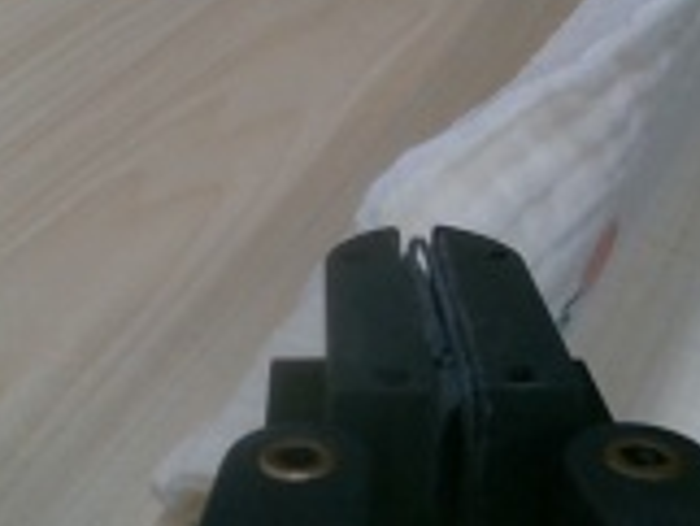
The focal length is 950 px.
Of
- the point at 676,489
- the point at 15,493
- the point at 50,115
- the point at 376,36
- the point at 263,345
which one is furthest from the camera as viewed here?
the point at 376,36

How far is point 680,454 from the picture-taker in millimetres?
73

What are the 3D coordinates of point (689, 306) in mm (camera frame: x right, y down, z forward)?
(91, 12, 257)

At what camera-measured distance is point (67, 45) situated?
0.978ft

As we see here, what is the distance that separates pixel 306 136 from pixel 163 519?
0.410 ft

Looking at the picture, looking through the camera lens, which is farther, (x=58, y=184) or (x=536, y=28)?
(x=536, y=28)

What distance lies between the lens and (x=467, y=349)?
0.083 m

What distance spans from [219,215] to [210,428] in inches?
2.67

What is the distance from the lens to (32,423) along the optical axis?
0.701ft

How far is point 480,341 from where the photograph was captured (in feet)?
0.272

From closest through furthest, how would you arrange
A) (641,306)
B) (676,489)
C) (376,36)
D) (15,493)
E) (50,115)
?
(676,489) < (15,493) < (641,306) < (50,115) < (376,36)

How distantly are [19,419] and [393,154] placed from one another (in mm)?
130

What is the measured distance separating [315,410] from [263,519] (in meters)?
0.022

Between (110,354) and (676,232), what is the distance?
162 mm

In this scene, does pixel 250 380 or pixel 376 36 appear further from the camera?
pixel 376 36

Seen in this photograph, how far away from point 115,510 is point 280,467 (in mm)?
145

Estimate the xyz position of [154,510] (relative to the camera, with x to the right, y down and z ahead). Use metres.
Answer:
(-0.043, 0.054, 0.204)

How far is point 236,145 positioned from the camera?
0.278 meters

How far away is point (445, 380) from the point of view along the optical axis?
0.277 feet

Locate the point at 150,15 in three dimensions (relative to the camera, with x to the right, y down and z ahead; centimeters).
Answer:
(-6.7, -8.3, 31.2)

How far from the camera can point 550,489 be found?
0.248 feet

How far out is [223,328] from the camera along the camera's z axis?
0.775ft

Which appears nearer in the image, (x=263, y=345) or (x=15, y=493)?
(x=15, y=493)
